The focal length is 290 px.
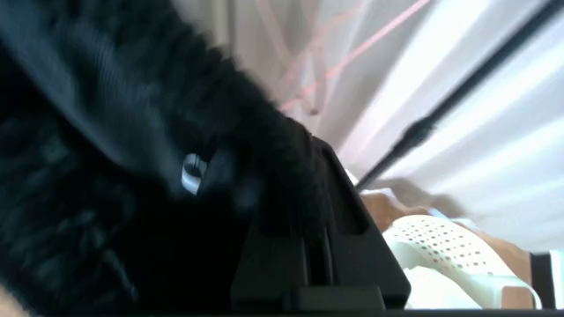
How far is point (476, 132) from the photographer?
805 millimetres

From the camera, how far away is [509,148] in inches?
30.25

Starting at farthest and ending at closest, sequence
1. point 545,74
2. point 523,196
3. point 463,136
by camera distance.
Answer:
point 523,196 → point 463,136 → point 545,74

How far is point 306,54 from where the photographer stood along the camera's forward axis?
2.334 ft

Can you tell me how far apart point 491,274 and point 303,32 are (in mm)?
958

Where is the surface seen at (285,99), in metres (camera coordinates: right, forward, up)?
(0.010, 0.917, 0.188)

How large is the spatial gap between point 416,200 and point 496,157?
0.43 meters

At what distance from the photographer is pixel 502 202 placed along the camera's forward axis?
103.5cm

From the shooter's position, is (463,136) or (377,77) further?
(463,136)

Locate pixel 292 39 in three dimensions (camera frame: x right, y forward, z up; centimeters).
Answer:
(2.6, 72.0, 29.9)

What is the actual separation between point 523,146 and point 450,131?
176mm

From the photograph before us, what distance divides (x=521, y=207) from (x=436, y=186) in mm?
293

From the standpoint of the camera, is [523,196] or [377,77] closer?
[377,77]

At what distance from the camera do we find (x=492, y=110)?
706mm

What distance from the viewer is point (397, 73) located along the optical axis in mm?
659

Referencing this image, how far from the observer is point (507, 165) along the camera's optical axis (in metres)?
0.84

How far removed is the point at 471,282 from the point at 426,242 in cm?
18.8

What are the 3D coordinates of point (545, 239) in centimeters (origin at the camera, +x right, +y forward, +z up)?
(104.5, 113.5, -32.3)

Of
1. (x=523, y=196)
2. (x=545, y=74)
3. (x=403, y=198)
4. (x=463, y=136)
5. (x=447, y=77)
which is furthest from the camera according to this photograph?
(x=403, y=198)

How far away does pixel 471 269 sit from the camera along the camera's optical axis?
3.259 feet

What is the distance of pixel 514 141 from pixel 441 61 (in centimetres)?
30.4

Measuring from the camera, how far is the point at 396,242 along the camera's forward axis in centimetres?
117.0

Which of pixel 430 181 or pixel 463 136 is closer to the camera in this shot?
pixel 463 136
